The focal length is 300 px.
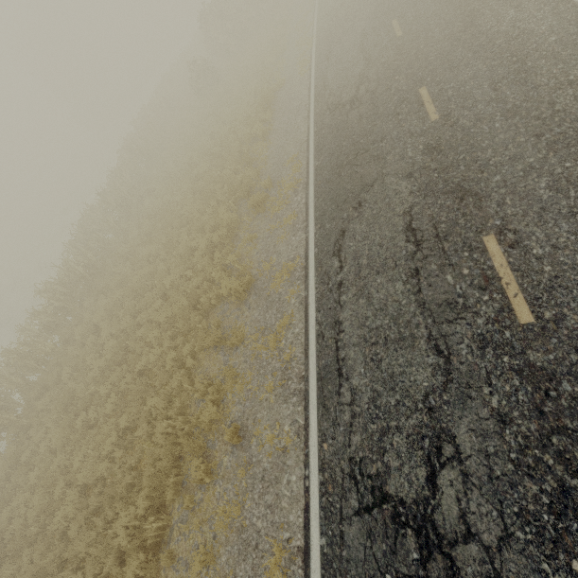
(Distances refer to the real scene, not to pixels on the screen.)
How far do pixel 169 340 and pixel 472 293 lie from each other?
27.5 feet

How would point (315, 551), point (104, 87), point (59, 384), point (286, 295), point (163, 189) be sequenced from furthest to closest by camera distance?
point (104, 87) > point (163, 189) > point (59, 384) > point (286, 295) > point (315, 551)

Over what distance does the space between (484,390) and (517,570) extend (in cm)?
197

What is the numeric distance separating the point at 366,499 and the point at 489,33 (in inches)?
462

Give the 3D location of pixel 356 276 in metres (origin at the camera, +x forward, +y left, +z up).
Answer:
(6.69, -1.48, 0.27)

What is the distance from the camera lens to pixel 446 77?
8.48 m

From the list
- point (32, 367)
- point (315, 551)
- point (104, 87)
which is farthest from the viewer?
point (104, 87)

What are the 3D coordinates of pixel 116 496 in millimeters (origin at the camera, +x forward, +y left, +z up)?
(7217, 4179, -5031)

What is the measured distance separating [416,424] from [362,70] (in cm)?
1218

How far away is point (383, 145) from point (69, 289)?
15.8 meters

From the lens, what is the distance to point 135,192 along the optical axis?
766 inches

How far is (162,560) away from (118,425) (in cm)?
424

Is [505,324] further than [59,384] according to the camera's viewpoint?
No

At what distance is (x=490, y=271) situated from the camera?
5.16 m

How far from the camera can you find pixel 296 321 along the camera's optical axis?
23.7 ft

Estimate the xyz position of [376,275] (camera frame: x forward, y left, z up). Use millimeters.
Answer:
(6399, -1829, 276)

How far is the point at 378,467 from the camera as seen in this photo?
181 inches

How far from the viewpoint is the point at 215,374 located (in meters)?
7.71

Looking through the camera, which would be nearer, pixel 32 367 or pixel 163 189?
pixel 32 367

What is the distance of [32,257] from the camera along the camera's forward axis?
31.0 meters

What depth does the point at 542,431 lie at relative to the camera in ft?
12.5

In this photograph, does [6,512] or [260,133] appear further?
[260,133]
